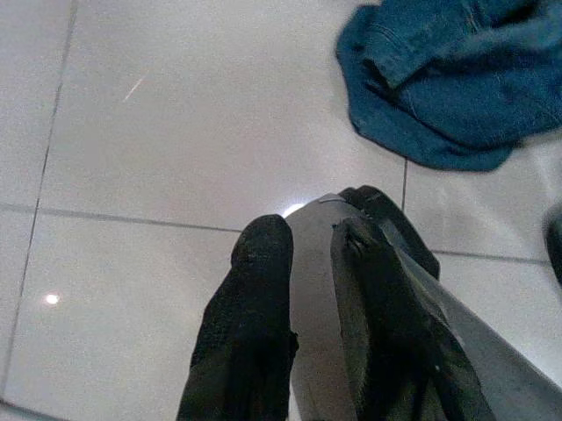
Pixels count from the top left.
Seen from the camera, the denim at pixel (448,79) lies at a depth of 0.454 m.
Judging by eye, the spot at (190,225) is 0.533 m from the camera.
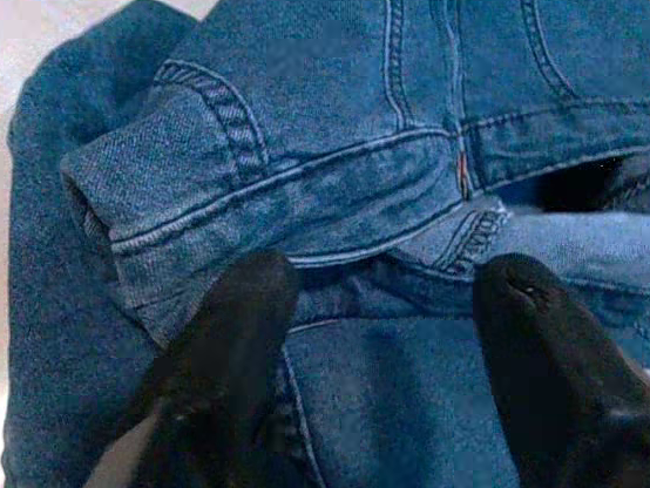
Seen from the camera, the spot at (441,282) lies at a depth of 0.140 m.
Judging by eye, the denim at pixel (353,104) is 0.140 m from the camera.
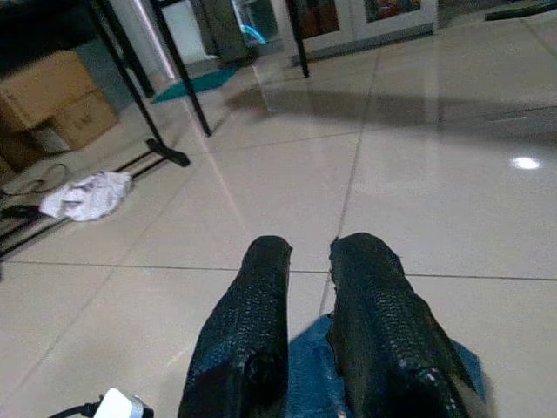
Seen from the camera, the spot at (47,374) lies at a depth of 0.692 m.
Judging by eye, the spot at (426,271) is 0.635 m from the camera.
